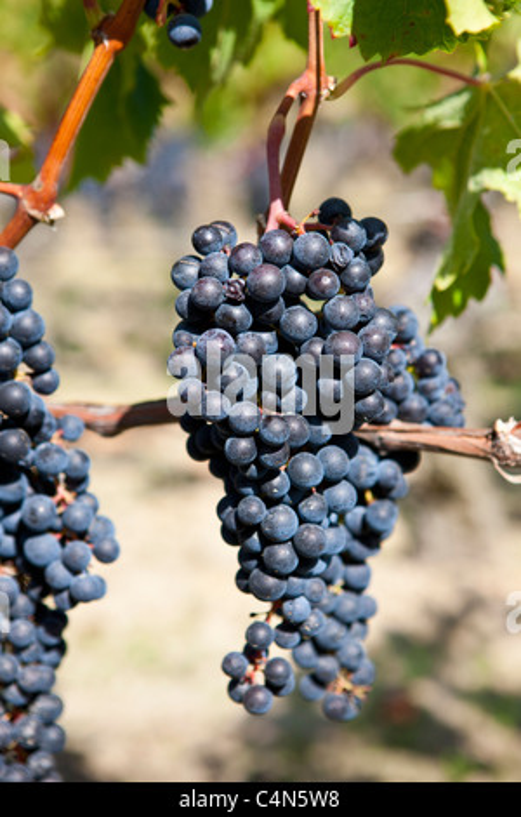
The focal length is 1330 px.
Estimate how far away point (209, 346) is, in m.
0.449
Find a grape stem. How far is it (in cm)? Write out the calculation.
Location: (303, 126)
Endpoints: (271, 228), (318, 13)
Span in pixels = √((318 - 271)² + (228 - 13)²) = 220 px
Actual span ≈ 8.1 cm
Depth = focal length · actual span / span in pixels = 1330 · 8.1 / 220 = 49.0 cm
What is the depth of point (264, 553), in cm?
47.5
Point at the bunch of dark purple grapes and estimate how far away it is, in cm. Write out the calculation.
Location: (299, 438)
Endpoints: (294, 235), (330, 715)
Span in pixels = √((330 - 294)² + (715 - 235)²) = 481 px
Actual span ≈ 16.9 cm
Depth = focal length · actual span / span in pixels = 1330 · 16.9 / 481 = 46.7 cm
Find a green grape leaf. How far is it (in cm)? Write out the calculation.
Location: (118, 119)
Endpoints: (75, 186), (145, 65)
Span in pixels = √((145 - 75)² + (186 - 65)²) = 140 px
Actual span ≈ 7.0 cm
Depth = focal length · actual span / span in pixels = 1330 · 7.0 / 140 = 66.5 cm
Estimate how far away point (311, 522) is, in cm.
47.6
